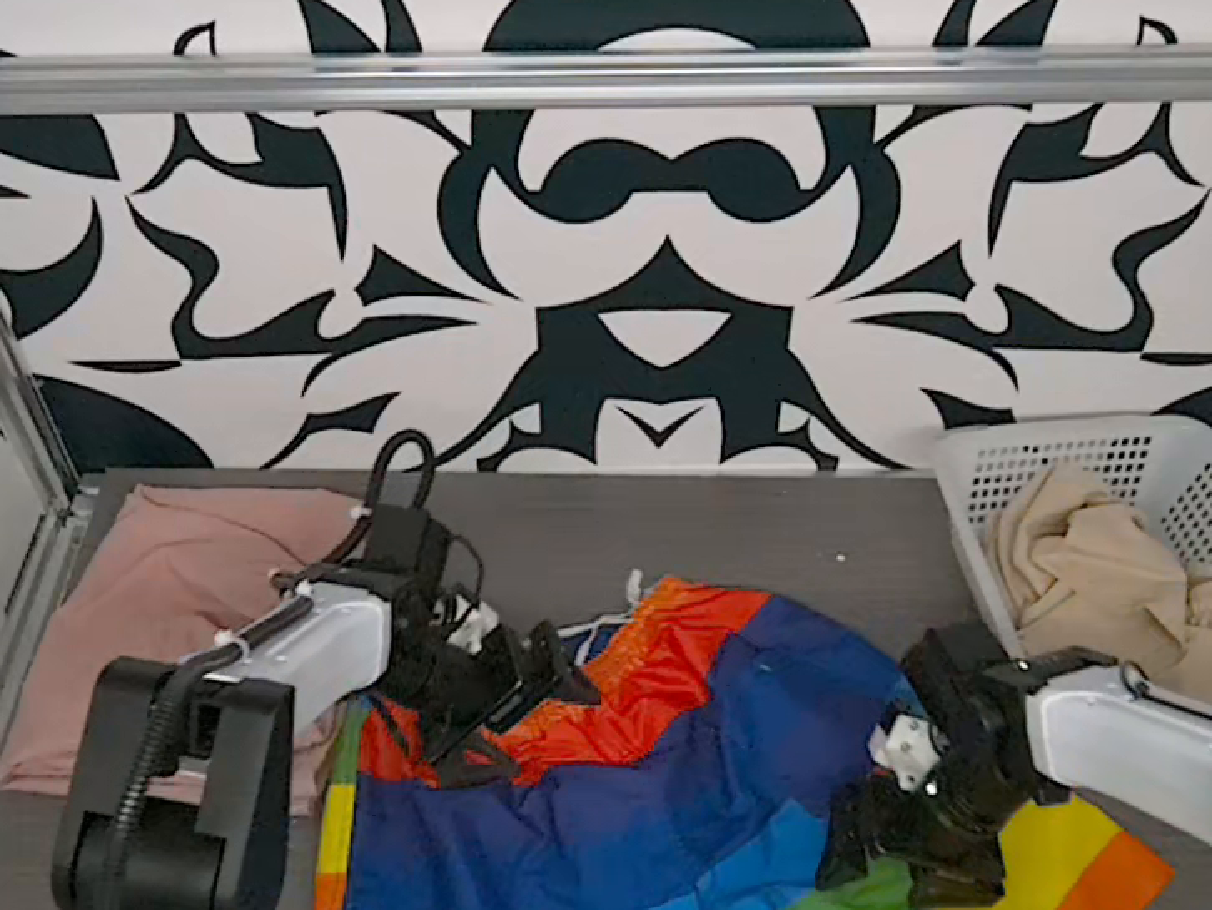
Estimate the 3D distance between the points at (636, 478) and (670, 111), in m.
0.382
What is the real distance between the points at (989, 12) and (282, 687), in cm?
73.2
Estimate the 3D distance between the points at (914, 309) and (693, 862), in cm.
54.1
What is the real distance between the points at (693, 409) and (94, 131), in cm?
57.4
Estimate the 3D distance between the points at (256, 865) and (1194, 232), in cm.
94.6
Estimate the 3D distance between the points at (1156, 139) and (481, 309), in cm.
58.2
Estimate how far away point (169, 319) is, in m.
1.149
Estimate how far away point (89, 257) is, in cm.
109.6
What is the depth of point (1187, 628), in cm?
103.7
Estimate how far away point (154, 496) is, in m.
1.191
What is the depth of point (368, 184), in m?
1.052
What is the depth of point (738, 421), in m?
1.254
